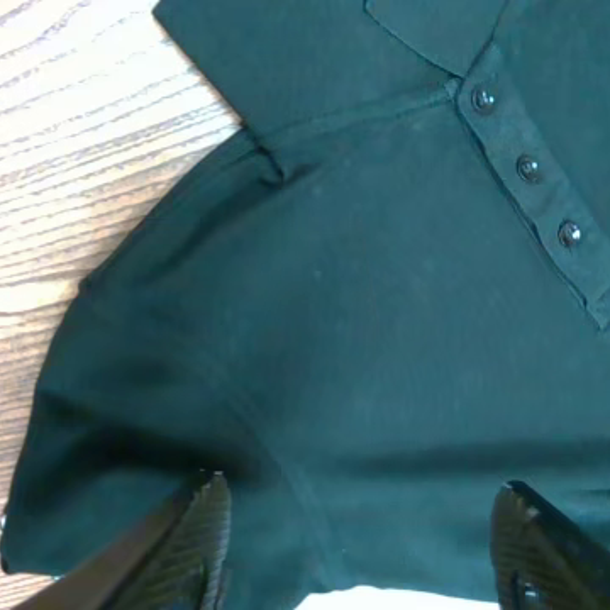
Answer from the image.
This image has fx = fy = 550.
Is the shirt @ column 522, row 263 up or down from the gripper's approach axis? Down.
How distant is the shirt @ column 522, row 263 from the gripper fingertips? 20.1 centimetres.
